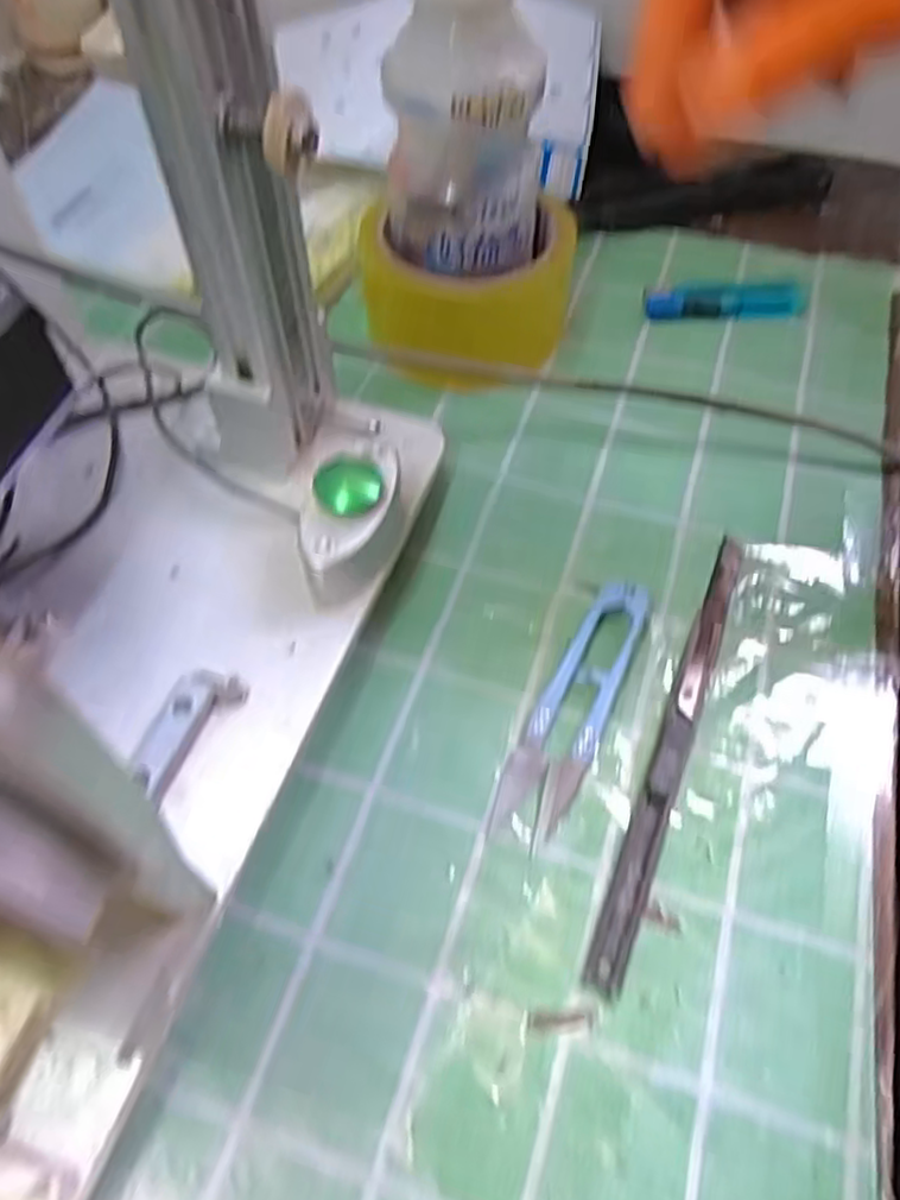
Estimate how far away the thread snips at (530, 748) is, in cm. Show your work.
Edge pixels: (618, 584), (493, 831)
Physical span: about 9.5 cm
Apparent span = sqrt((618 - 493)^2 + (831 - 584)^2) = 277 px
Focal length: about 800 px
Depth = focal length * physical span / apparent span = 800 * 9.5 / 277 = 27.4 cm
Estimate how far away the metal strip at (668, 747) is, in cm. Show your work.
Edge pixels: (735, 543), (595, 993)
Physical span: about 16.0 cm
Apparent span = sqrt((735 - 595)^2 + (993 - 543)^2) = 471 px
Depth = focal length * physical span / apparent span = 800 * 16.0 / 471 = 27.2 cm
